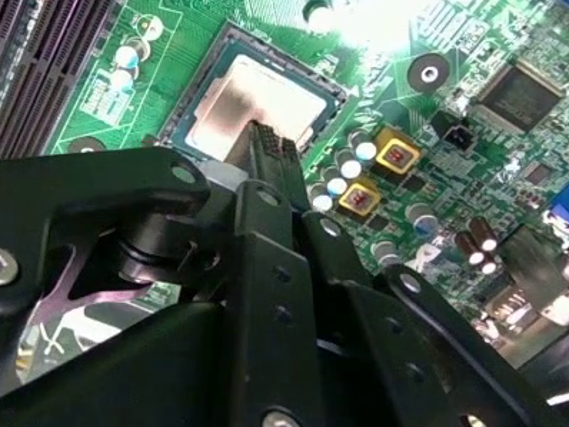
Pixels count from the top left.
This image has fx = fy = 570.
camera depth of pixel (199, 334) = 0.080 metres
pixel (238, 387) depth = 0.067 metres
pixel (25, 297) distance from lens = 0.066 metres
